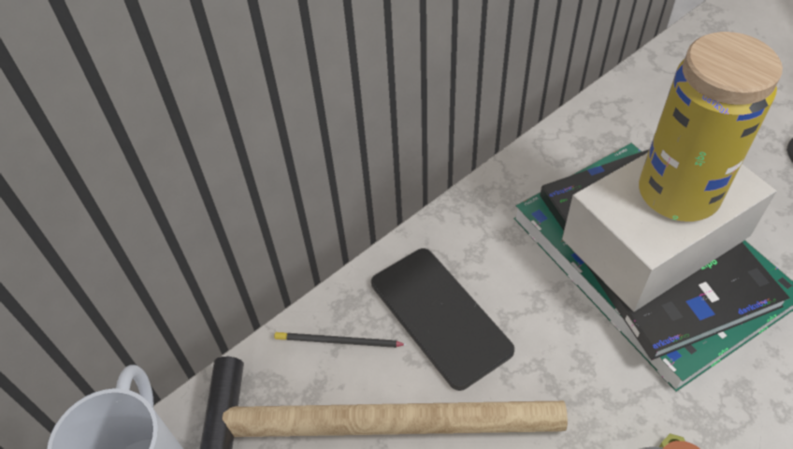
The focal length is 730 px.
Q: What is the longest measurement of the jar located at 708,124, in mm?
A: approximately 155 mm
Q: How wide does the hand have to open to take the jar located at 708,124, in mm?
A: approximately 68 mm
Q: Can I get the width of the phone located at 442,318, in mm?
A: approximately 69 mm
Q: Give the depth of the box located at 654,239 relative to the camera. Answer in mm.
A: approximately 604 mm
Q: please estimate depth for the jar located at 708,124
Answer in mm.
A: approximately 523 mm
